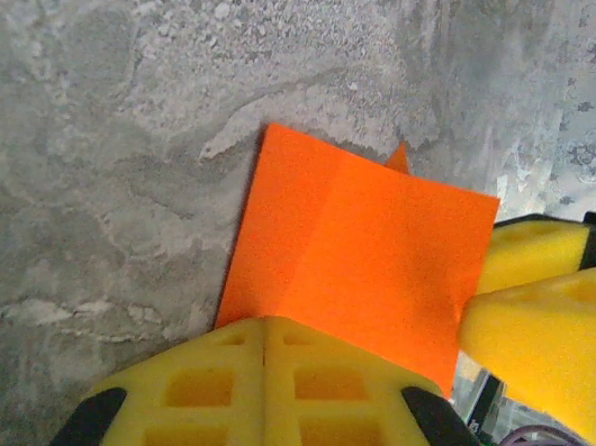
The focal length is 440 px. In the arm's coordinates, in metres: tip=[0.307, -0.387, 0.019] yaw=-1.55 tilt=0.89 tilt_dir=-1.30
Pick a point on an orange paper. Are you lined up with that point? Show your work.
Orange paper: at (359, 249)
Spot straight below the gripper: (245, 335)
Gap right in the image ≈ 0.039 m
Gap up in the image ≈ 0.008 m
Image right, in the arm's axes = (cos(yaw), sin(yaw)) = (cos(-1.55), sin(-1.55)) = (0.021, -1.000)
Image up, in the arm's axes = (-sin(yaw), cos(yaw)) = (1.000, 0.021)
Move = gap right * image right + gap up * image up = 0.039 * (0.021, -1.000) + 0.008 * (1.000, 0.021) = (0.009, -0.039) m
Target = tip + move = (0.307, -0.387) + (0.009, -0.039) = (0.316, -0.426) m
Distance to move = sqrt(0.009^2 + (-0.039)^2) = 0.040 m
Lined up (within 0.02 m)? 0.040 >= 0.02, so no
